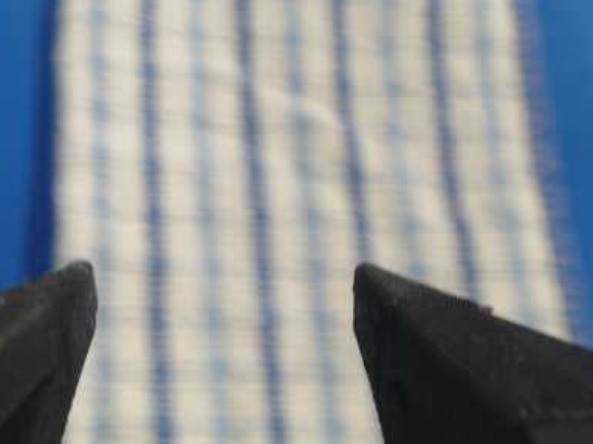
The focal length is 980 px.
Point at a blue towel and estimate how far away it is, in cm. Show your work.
Position in the image: (298, 99)
Endpoints: (56, 231), (564, 231)
Apparent size = 564 − 56 = 508 px
Physical size ≈ 13.4 cm
Depth = focal length × physical size / apparent size = 980 × 13.4 / 508 = 25.9 cm
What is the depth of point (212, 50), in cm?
26.3
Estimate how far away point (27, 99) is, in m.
0.257
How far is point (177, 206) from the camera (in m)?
0.249
